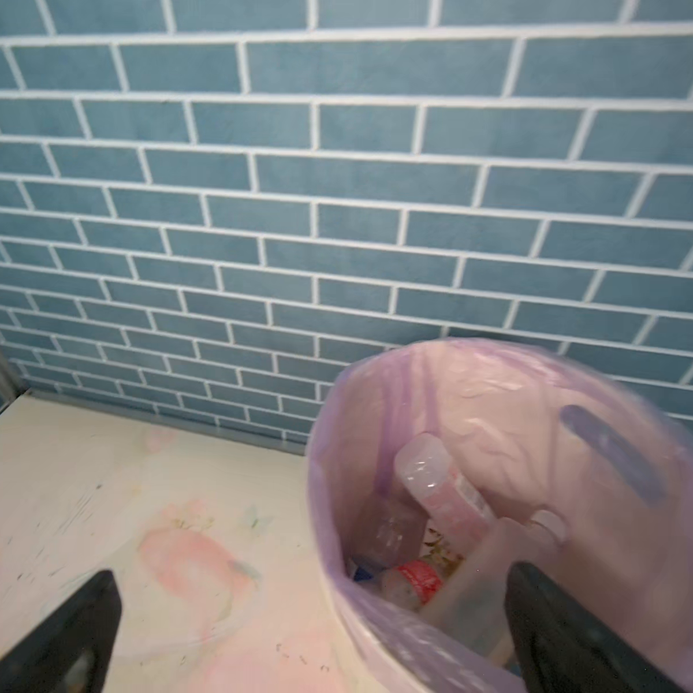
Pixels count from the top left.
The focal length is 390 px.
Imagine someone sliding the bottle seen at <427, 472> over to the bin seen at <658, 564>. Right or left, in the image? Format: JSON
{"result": "right"}

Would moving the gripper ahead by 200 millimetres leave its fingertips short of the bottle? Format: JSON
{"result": true}

